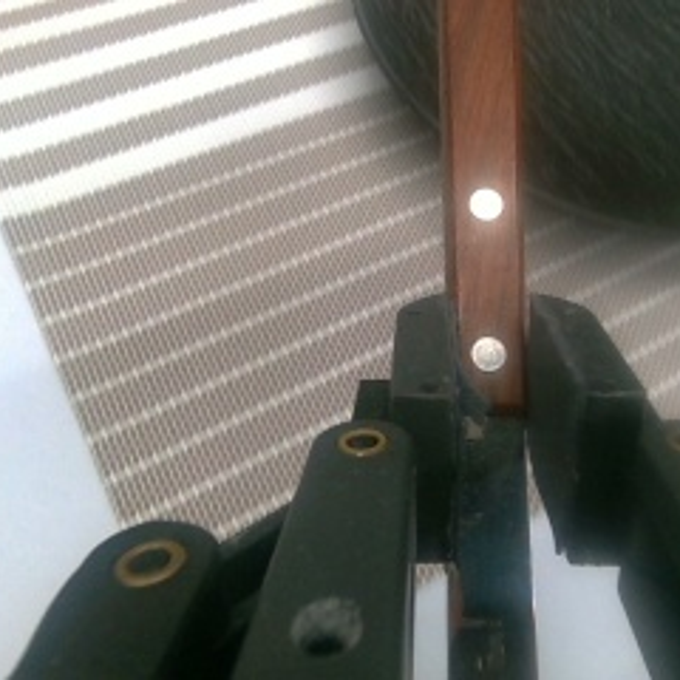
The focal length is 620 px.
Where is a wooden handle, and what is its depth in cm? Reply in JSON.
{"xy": [480, 32], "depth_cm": 10.3}
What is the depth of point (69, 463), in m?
0.163
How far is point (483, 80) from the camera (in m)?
0.102
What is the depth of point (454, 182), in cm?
9.8
